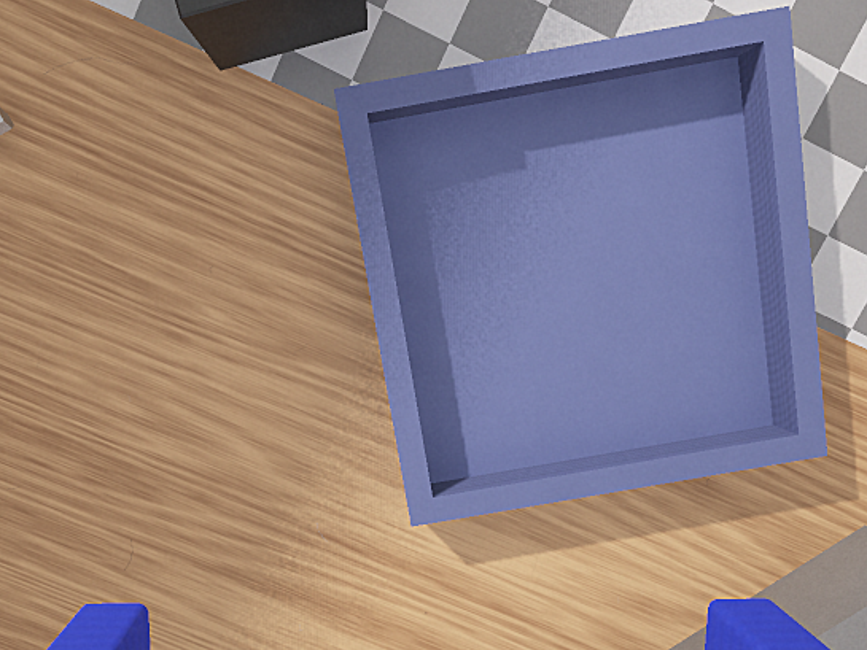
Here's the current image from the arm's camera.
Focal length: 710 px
Along the approach vector, what's the offset from the TCP to the tray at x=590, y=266? 10.4 cm.
Along the approach vector, what's the offset from the TCP to the block at x=808, y=593? 9.3 cm.
Along the approach vector, what's the offset from the TCP to the spot at pixel x=688, y=433? 10.3 cm.
Along the approach vector, what's the offset from the TCP to the spot at pixel x=668, y=355? 10.4 cm.
how far sideways is the tray from the tool tip Right by 5.6 cm.
Must the jaws be moved left so they line up with the block at x=808, y=593? Reply YES or NO. NO.
Gripper needs to go left or right to reach the spot at pixel x=688, y=433? Right.
